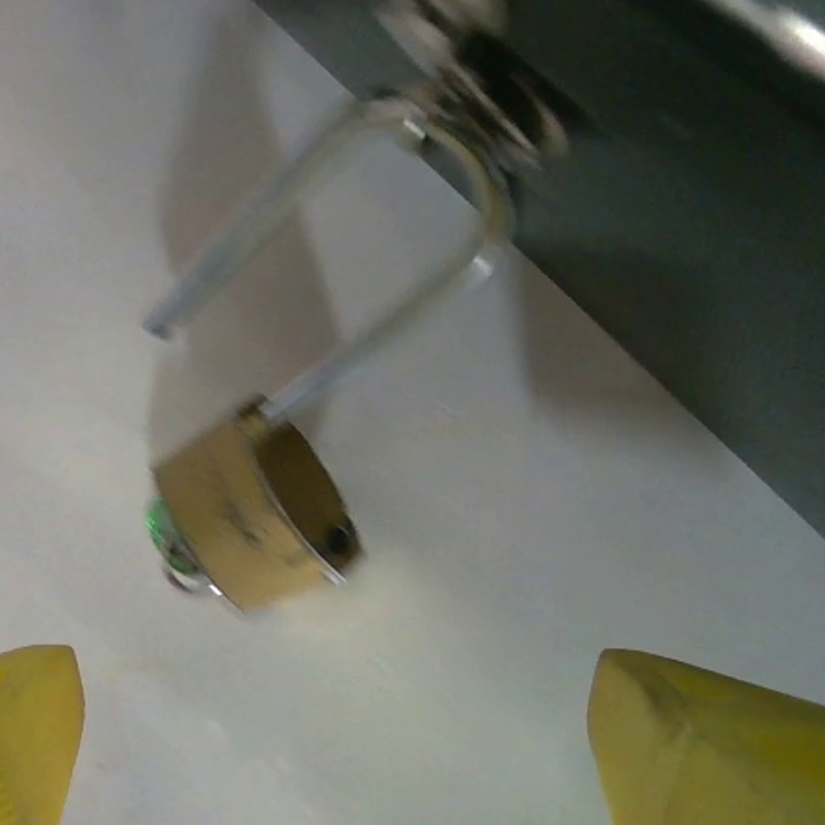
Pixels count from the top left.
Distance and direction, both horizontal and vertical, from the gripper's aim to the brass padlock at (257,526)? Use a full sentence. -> To center the brass padlock at (257,526) on the tool axis, the gripper moves 1.2 cm left and 0.9 cm up.
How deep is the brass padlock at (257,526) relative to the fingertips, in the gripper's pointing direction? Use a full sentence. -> The axial distance from the jaws to the brass padlock at (257,526) is 2.2 cm.
